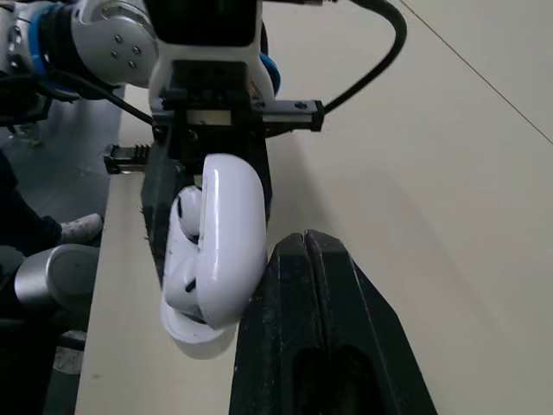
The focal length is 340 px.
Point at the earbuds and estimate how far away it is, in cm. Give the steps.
Position in the image: (186, 212)
Edges: (186, 237), (191, 186)
Span in pixels = sqrt((191 - 186)^2 + (237 - 186)^2) = 51 px
Real span: about 1.4 cm
Depth = focal length * real span / span in pixels = 340 * 1.4 / 51 = 9.3 cm
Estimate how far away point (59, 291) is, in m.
0.351
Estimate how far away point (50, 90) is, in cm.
25.9
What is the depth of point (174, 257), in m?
0.085
